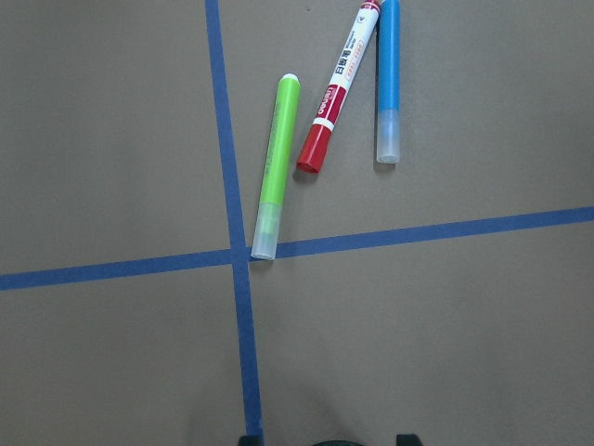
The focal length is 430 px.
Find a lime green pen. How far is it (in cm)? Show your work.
Pixel: (290, 87)
Endpoints: (262, 259), (290, 73)
Size in pixels = √((290 - 262)² + (259 - 73)²) = 188 px
Actual size ≈ 13.3 cm
Depth = focal length × actual size / size in pixels = 430 × 13.3 / 188 = 30.4 cm
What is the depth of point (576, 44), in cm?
33.1
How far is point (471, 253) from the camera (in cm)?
28.6
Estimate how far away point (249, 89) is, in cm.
31.5
